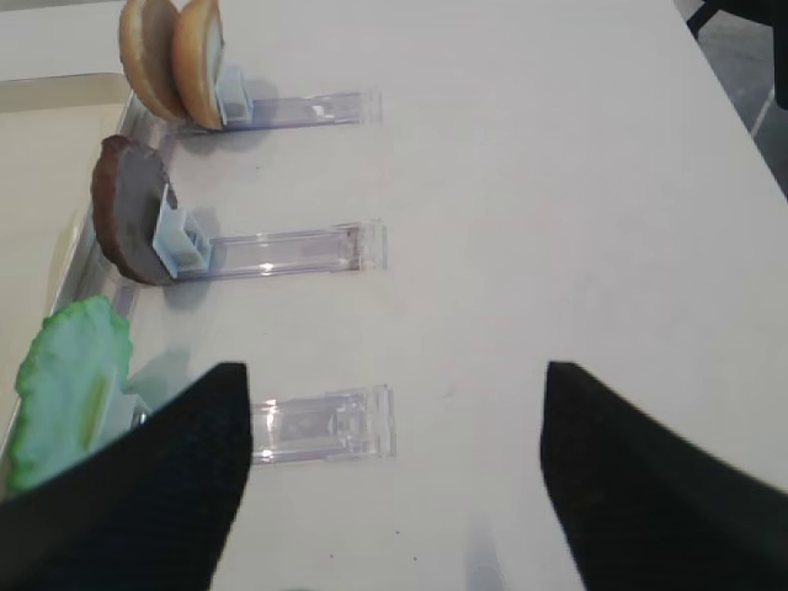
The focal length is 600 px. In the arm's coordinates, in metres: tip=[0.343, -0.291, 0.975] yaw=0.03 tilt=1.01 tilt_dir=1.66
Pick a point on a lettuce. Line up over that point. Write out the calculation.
Lettuce: pixel (68, 383)
Spot straight below the gripper: (430, 581)
Gap right in the picture: about -0.163 m
Gap up in the picture: about 0.073 m
Picture right, in the arm's axes = (cos(yaw), sin(yaw)) = (cos(0.03), sin(0.03)) = (1.000, 0.030)
Picture up, in the arm's axes = (-sin(yaw), cos(yaw)) = (-0.030, 1.000)
Move = gap right * picture right + gap up * picture up = -0.163 * (1.000, 0.030) + 0.073 * (-0.030, 1.000) = (-0.165, 0.068) m
Goal = tip + move = (0.343, -0.291) + (-0.165, 0.068) = (0.178, -0.223) m
Length of the move = sqrt((-0.165)^2 + 0.068^2) = 0.178 m
Lined up already (within 0.02 m)? 0.178 >= 0.02, so no
